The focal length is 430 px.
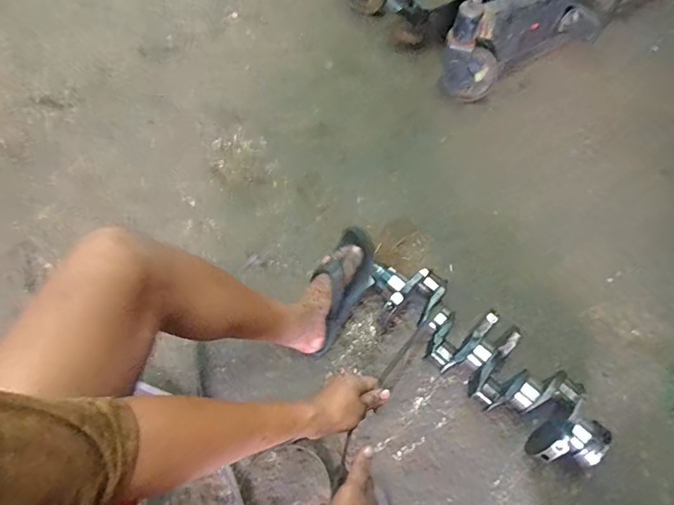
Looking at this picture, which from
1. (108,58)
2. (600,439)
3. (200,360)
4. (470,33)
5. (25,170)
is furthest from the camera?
(108,58)

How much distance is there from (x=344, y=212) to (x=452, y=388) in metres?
0.463

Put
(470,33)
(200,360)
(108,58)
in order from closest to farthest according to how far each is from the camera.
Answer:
(200,360), (470,33), (108,58)

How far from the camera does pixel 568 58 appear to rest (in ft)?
4.063

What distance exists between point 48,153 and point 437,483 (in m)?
1.240

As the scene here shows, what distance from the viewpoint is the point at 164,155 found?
3.728 ft

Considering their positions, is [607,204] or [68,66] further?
[68,66]

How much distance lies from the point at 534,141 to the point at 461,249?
37.8 cm

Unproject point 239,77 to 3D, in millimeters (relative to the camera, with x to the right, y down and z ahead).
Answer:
(-289, -518, 1275)

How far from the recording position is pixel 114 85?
1.254 m

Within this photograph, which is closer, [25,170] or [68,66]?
[25,170]

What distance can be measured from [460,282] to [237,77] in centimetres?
87.9

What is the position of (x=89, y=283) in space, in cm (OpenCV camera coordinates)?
(-23.3, 2.9, 40.5)

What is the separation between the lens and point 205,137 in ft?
3.772

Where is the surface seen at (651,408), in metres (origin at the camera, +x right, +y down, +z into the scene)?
(0.632, 0.314, 0.864)

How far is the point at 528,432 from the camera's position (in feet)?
2.728

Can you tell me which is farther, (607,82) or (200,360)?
(607,82)

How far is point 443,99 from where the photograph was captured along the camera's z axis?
3.835ft

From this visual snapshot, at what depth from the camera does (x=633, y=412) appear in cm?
85.3

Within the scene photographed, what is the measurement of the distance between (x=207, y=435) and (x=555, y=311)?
2.659 ft

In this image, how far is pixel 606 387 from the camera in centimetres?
86.1

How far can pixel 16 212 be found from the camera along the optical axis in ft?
3.403

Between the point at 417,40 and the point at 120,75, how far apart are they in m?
0.879
